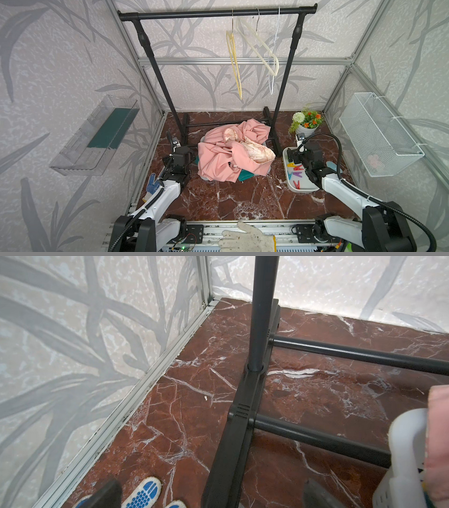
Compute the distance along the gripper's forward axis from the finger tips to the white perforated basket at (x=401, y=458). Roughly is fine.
3 cm
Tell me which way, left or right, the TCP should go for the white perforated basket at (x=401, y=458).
right
